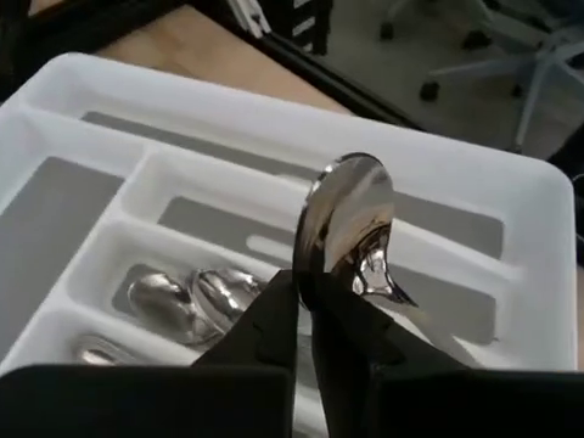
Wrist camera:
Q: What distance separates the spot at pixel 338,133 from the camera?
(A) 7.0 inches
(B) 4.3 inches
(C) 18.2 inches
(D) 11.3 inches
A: (D)
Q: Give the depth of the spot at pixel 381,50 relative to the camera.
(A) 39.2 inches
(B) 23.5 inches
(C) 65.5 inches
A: (C)
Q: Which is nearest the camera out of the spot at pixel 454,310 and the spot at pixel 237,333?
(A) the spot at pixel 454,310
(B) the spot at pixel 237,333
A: (B)
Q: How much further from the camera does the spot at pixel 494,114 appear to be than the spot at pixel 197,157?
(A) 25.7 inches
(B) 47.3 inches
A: (B)
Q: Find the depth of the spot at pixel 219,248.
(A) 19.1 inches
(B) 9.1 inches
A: (B)
